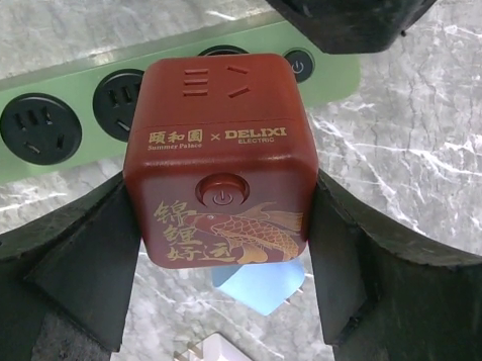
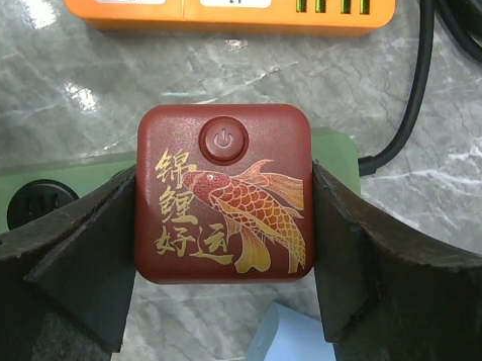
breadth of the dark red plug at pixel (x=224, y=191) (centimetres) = 5.5
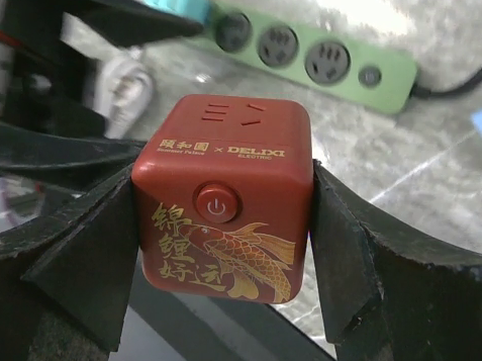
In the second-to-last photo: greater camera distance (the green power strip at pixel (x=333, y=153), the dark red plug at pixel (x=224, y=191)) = green power strip
